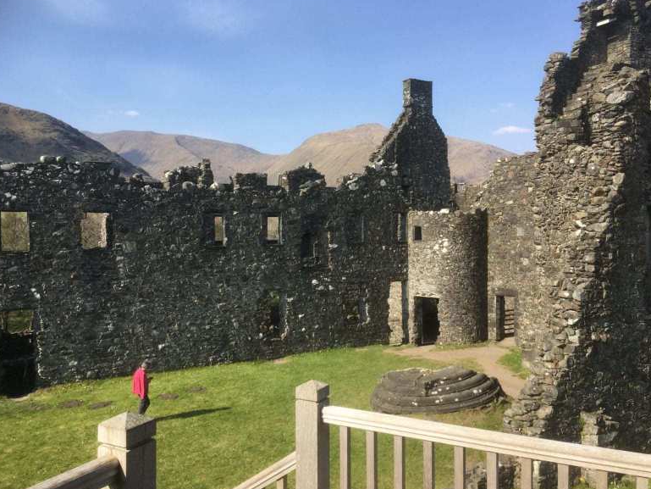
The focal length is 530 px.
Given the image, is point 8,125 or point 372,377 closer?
point 372,377

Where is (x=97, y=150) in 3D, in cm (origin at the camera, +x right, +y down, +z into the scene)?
(-3319, -1370, 7785)

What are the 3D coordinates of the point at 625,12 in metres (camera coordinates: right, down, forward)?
(10.69, -8.27, 18.93)

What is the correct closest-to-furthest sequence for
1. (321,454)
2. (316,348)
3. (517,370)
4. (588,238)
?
(321,454), (588,238), (517,370), (316,348)

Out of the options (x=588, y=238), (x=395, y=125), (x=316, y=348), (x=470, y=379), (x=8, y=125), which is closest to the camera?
(x=588, y=238)

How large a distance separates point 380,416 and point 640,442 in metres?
7.91

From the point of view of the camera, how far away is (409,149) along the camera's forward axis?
27.1 meters

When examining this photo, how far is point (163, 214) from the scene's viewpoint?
18.5 meters

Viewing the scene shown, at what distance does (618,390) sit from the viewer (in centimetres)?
958

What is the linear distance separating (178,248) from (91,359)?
4589 mm

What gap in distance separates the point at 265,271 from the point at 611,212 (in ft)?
43.8

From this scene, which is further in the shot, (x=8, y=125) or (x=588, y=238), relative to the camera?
(x=8, y=125)

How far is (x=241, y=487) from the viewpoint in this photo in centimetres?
593

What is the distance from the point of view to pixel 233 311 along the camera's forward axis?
1983cm

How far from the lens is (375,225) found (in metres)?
22.6

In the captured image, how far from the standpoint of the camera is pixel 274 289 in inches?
809

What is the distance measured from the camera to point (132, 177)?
712 inches

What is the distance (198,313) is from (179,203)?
3998 millimetres

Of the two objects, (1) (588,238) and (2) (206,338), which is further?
(2) (206,338)

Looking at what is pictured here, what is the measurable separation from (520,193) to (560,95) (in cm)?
480

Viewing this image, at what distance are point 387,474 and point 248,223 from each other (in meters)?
11.7

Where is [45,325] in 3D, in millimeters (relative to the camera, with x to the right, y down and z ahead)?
(-8882, 2548, 16977)

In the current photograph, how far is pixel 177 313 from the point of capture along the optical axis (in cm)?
1895
